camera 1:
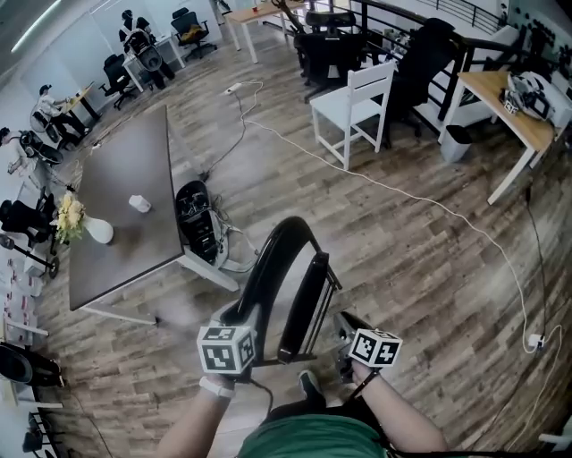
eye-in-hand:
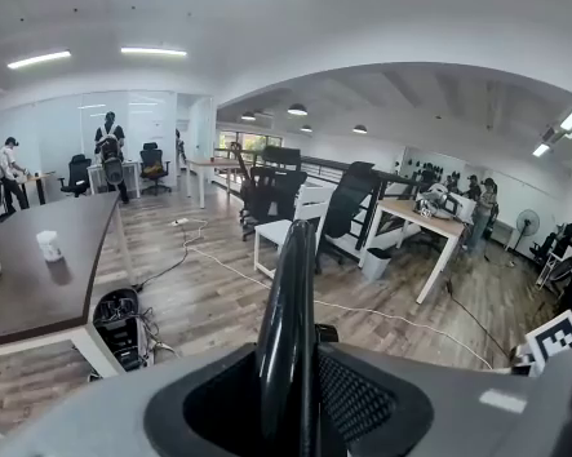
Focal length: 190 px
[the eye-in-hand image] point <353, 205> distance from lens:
1.93 m
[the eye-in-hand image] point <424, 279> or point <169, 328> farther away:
point <424, 279>
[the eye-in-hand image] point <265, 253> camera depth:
2.11 m
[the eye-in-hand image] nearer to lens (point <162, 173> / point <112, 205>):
point <112, 205>
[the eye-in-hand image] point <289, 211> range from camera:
2.05 m
